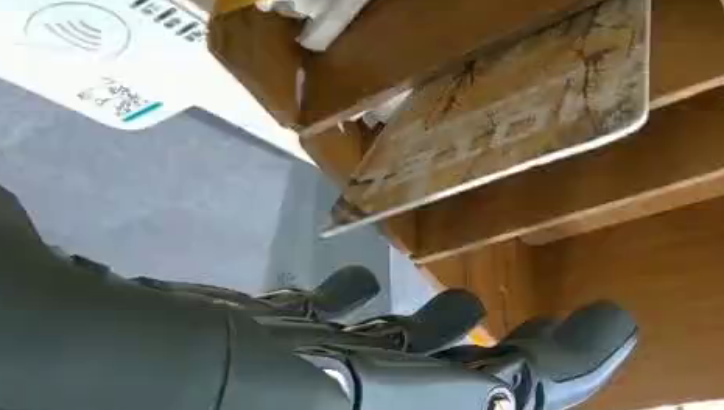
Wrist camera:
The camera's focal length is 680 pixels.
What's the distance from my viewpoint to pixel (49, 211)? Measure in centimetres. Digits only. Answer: 226.6
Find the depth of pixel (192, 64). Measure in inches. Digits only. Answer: 8.9
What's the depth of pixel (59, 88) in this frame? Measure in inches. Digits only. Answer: 9.3
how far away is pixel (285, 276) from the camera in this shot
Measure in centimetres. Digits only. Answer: 142.4
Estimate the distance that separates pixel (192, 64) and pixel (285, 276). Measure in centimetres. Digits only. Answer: 121.6
